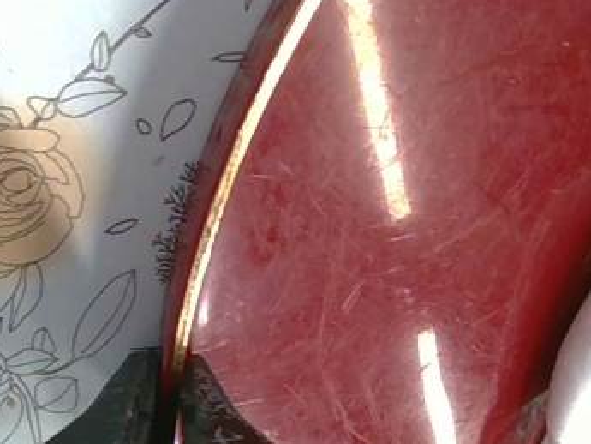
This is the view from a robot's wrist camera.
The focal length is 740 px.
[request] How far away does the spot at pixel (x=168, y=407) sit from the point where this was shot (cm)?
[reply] Around 12.0 centimeters
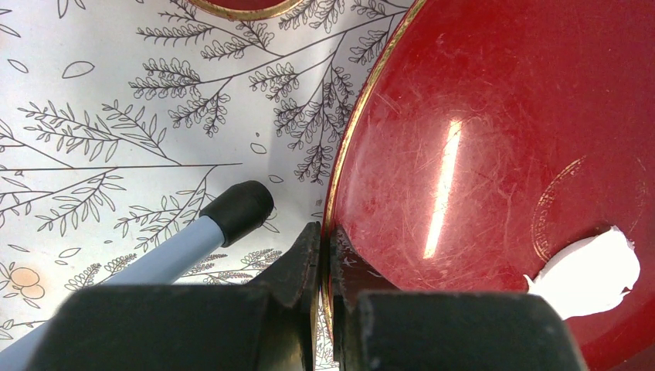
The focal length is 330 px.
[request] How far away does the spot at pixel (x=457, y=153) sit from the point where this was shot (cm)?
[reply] Around 14.9 centimeters
